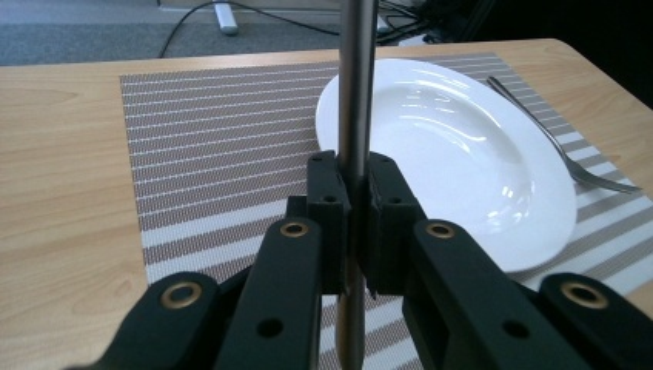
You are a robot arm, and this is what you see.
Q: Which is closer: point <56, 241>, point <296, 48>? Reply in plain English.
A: That would be point <56, 241>.
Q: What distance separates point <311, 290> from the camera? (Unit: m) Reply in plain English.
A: 0.06 metres or so.
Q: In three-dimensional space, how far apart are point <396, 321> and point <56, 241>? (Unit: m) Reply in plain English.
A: About 0.20 metres, straight-line.
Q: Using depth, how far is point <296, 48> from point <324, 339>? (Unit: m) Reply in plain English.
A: They're about 1.53 metres apart.
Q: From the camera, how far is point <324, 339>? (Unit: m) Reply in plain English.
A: Around 0.19 metres.
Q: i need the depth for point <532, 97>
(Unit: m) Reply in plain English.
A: Maybe 0.40 metres.
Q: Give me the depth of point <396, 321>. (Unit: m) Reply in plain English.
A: 0.20 metres, roughly.
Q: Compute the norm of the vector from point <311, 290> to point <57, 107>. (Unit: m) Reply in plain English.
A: Around 0.28 metres, point to point.
